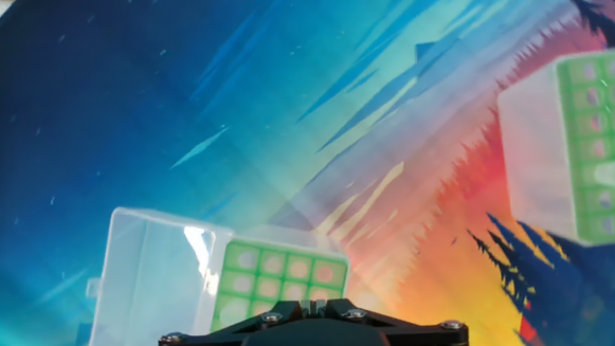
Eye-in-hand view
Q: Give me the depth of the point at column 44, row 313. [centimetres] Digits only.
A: 46.2
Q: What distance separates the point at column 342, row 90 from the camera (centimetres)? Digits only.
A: 45.5
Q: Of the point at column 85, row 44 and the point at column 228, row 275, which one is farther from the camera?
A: point at column 85, row 44
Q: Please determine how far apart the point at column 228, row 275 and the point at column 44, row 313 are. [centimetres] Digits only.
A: 25.1
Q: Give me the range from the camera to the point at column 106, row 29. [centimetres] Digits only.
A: 46.2
